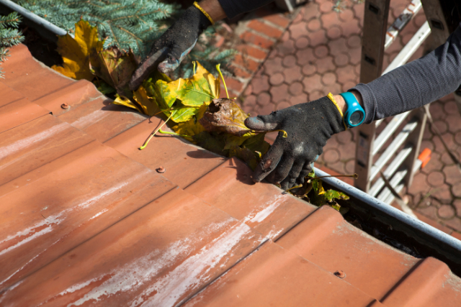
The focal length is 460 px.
Prompt: Planning a pinch grasp: is the black work glove at x=297, y=140 narrower than the 0.2 m finger gap? Answer yes or no.
Response: yes

Prompt: width of the turquoise wristband at x=353, y=111? Tell me briefly.
Response: Probably around 0.034 m.

Prompt: Let me know the depth of the pile of leaves at x=178, y=104. Answer in a sentence.
Response: That's 0.906 m.

Prompt: How far is the pile of leaves at x=178, y=104 from the yellow maple leaf at x=78, y=51? Answer in a sentence.
Response: My estimate is 0.273 m.

